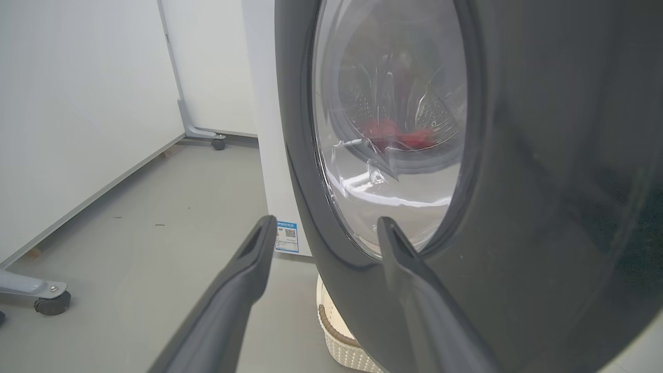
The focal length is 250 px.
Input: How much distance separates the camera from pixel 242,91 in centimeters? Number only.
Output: 106.8
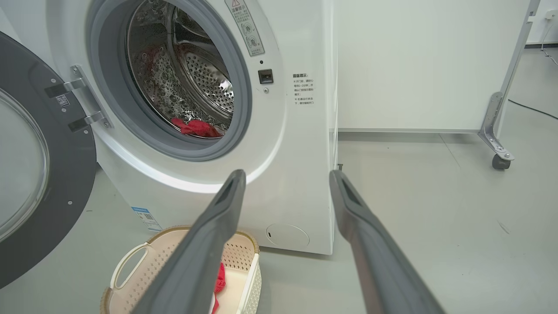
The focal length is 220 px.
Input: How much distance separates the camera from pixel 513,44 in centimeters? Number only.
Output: 62.6
